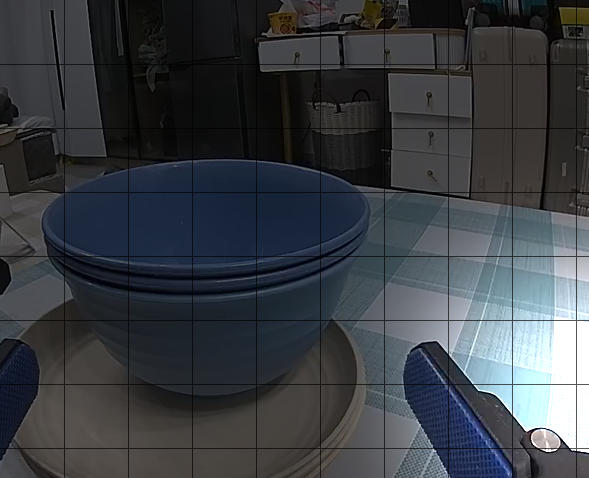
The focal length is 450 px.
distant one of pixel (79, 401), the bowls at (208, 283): pixel (79, 401)
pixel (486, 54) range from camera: 1608 mm
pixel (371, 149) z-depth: 2211 mm
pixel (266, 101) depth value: 2394 mm
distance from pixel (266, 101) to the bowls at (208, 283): 2353 mm
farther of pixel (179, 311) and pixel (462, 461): pixel (179, 311)
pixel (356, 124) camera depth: 2132 mm
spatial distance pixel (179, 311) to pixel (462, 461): 130 mm
